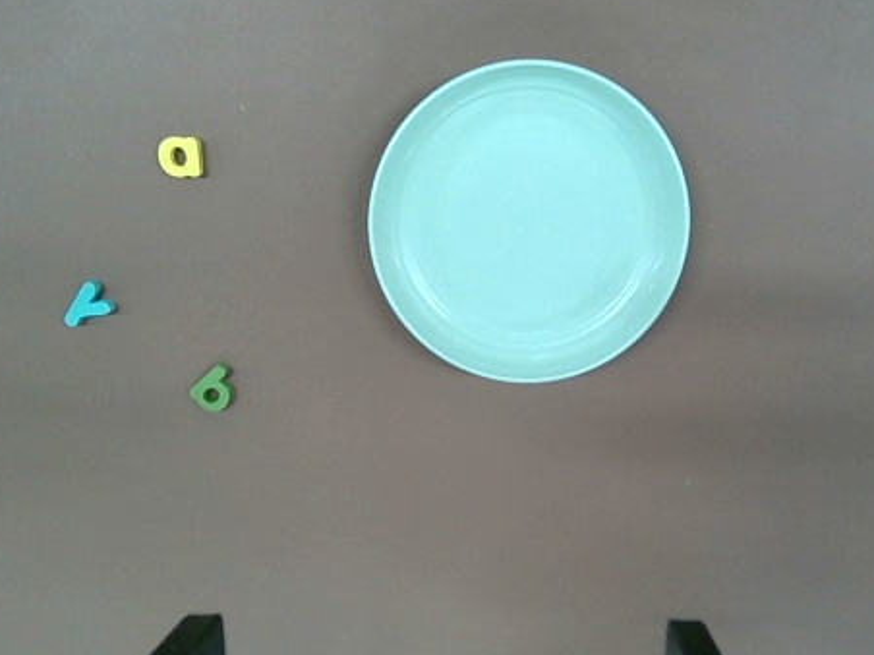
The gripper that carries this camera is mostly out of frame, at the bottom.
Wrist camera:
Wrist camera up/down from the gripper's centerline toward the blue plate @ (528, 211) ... up
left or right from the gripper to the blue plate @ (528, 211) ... right
